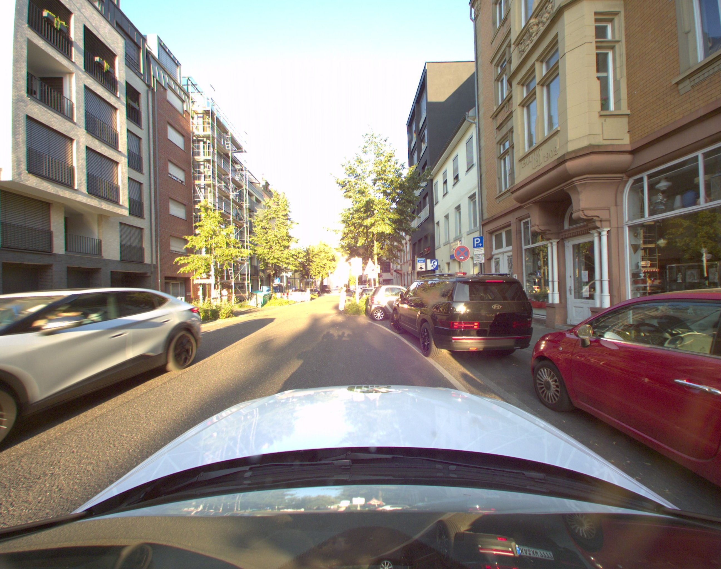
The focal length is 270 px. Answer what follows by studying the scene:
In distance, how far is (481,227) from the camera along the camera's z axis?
44.6 feet

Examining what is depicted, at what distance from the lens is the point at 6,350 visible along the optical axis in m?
2.69

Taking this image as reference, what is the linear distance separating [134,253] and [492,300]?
2041cm

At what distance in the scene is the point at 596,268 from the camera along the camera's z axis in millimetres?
6941

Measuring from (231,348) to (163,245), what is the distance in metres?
16.9

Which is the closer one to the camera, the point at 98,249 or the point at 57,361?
the point at 57,361

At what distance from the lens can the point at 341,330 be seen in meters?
9.11

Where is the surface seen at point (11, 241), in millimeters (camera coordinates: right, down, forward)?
(-14132, -1632, 10778)

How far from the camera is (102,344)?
361cm

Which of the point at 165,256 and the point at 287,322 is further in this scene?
the point at 165,256

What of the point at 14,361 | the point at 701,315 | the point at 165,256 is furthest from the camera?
the point at 165,256

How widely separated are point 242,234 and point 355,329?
2837 centimetres

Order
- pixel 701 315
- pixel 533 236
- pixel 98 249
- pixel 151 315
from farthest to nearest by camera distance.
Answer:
pixel 98 249, pixel 533 236, pixel 151 315, pixel 701 315

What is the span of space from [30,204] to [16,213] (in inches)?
25.3

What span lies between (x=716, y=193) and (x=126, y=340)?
10416 mm

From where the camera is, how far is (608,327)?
8.66ft

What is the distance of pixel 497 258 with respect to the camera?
42.6 ft

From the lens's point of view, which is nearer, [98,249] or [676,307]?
[676,307]

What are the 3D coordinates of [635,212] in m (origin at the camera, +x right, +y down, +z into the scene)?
(6.64, -1.71, 6.63)

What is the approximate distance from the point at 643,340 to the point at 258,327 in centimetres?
1038

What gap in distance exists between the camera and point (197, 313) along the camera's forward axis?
18.8ft

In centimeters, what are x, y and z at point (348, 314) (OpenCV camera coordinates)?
(-95, 171, 1494)

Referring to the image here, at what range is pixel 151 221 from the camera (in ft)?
59.0
